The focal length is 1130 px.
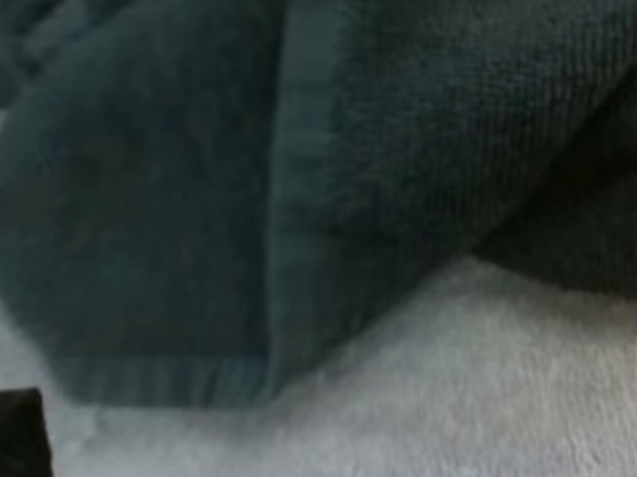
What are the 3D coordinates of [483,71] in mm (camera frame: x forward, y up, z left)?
(248, 37, -36)

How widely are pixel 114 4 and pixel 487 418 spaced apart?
15.2 centimetres

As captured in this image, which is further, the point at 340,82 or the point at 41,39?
the point at 41,39

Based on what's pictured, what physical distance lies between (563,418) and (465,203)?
62 mm

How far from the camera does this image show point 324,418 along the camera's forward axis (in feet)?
0.983

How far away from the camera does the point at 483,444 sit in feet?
0.933

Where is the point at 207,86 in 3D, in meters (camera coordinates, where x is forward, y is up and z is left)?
(0.280, 0.038, 0.028)

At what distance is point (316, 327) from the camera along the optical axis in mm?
270

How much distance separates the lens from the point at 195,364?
0.299 m

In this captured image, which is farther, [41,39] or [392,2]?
[41,39]

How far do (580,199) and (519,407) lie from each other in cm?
5.4

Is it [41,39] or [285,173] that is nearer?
[285,173]

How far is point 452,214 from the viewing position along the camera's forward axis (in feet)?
0.854

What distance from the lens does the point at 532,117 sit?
24.9cm

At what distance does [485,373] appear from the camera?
0.289m

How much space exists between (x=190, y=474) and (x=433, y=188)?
110 millimetres

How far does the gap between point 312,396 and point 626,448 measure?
8.1cm

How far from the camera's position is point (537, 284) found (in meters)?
0.292

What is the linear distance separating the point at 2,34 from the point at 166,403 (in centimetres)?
12.2

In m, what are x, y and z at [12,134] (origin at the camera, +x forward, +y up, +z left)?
(0.303, 0.028, 0.082)

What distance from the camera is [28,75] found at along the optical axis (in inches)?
13.32
